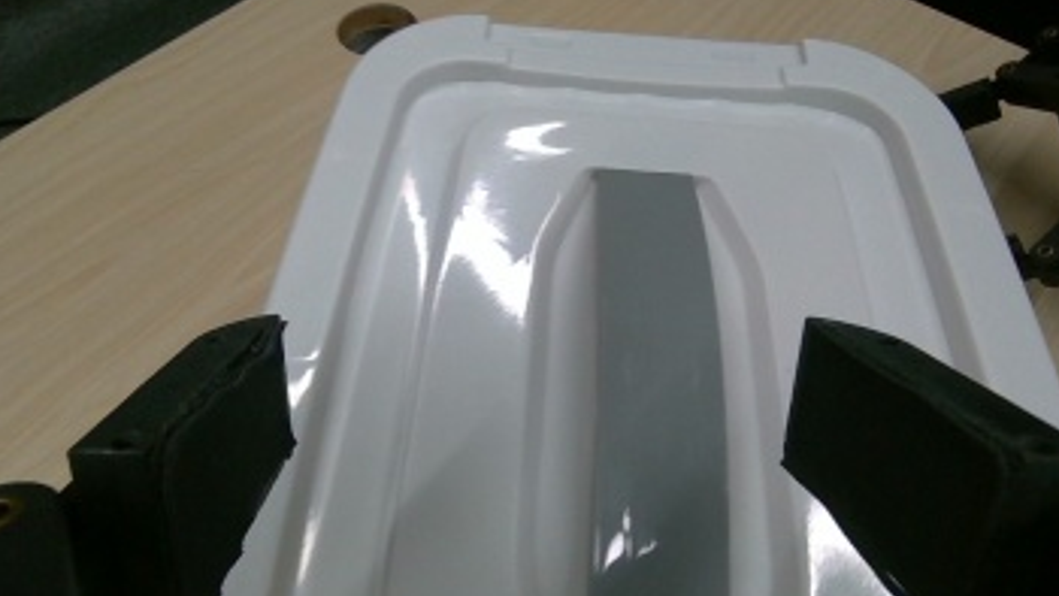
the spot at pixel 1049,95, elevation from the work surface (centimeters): 5.5
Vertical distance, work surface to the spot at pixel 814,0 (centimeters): 0.0
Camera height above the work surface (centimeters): 26.1
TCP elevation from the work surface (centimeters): 15.9
